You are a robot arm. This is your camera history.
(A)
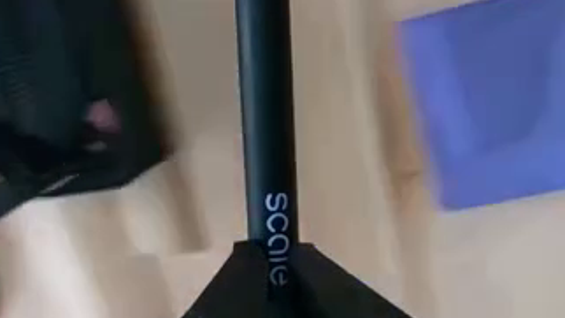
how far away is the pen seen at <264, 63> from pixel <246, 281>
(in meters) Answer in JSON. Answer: {"result_m": 0.035}
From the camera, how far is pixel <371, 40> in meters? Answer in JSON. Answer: {"result_m": 0.220}
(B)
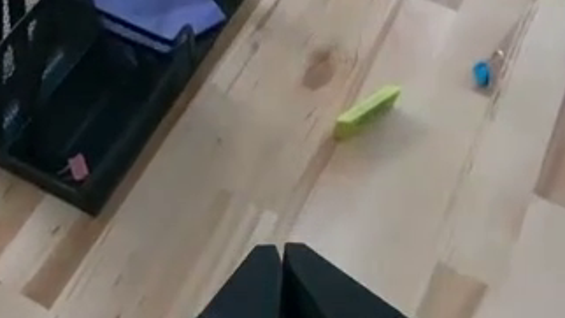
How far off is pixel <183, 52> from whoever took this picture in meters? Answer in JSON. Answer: {"result_m": 0.355}
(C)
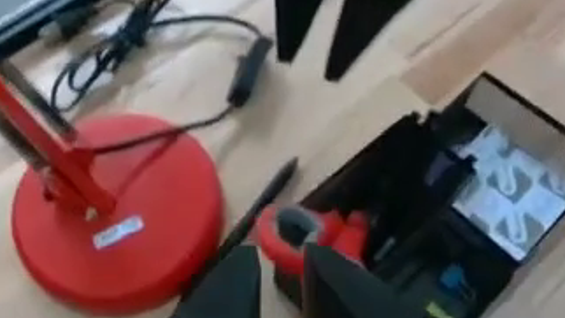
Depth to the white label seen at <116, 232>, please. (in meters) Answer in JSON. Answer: {"result_m": 0.371}
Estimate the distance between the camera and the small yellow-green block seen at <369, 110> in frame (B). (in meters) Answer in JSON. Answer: {"result_m": 0.366}
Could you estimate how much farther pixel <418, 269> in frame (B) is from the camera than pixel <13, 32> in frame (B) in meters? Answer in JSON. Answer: {"result_m": 0.062}
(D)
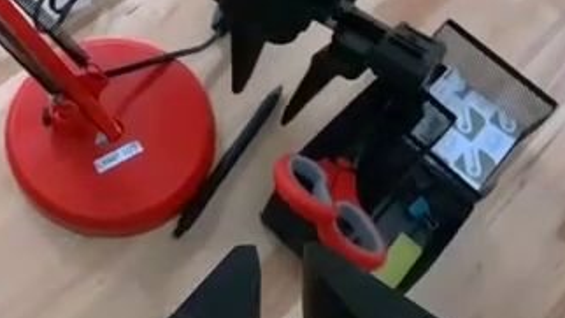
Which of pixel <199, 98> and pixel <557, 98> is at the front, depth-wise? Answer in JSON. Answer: {"result": "pixel <199, 98>"}
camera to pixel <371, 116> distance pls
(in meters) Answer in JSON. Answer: {"result_m": 0.373}
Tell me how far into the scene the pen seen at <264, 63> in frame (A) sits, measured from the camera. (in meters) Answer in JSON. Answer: {"result_m": 0.094}
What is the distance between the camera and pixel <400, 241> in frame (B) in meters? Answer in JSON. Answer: {"result_m": 0.345}
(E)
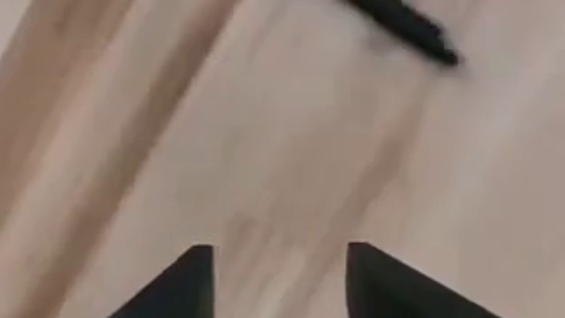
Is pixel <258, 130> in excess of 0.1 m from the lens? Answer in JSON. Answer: {"result": true}
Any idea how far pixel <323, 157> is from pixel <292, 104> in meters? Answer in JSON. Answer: {"result_m": 0.028}
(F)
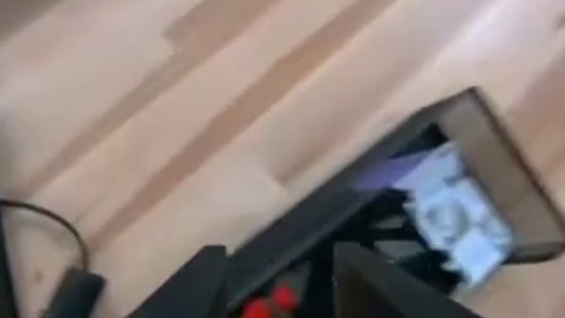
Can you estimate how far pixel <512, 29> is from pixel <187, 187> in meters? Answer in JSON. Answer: {"result_m": 0.252}
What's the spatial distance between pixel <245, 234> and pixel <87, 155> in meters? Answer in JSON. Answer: {"result_m": 0.095}
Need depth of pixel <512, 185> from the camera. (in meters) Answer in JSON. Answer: {"result_m": 0.346}
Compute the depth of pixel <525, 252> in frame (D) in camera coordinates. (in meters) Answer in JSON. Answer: {"result_m": 0.439}
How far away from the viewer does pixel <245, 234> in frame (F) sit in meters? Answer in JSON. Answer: {"result_m": 0.312}
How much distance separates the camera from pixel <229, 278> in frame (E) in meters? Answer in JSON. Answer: {"result_m": 0.259}
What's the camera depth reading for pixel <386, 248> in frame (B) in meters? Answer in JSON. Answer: {"result_m": 0.342}
